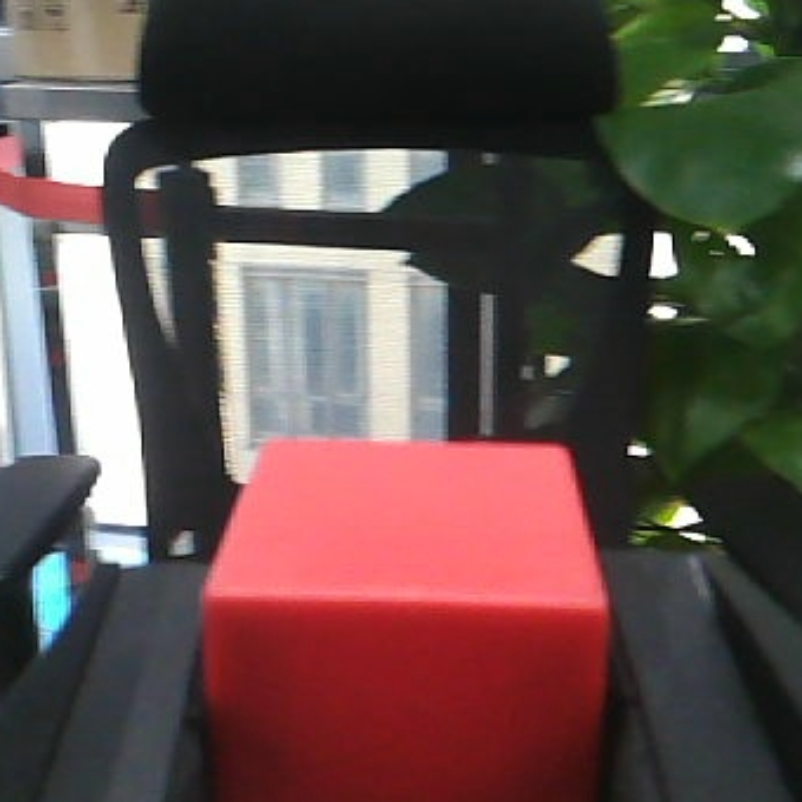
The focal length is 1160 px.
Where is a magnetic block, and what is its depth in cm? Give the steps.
Position in the image: (404, 675)
Opposite edges: (204, 680), (607, 680)
Size in pixels = 607 - 204 = 403 px
Real size ≈ 3.0 cm
Depth = focal length · real size / size in pixels = 1160 · 3.0 / 403 = 8.6 cm
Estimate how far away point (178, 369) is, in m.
1.033
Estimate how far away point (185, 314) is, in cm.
104.2
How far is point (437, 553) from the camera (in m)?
0.091
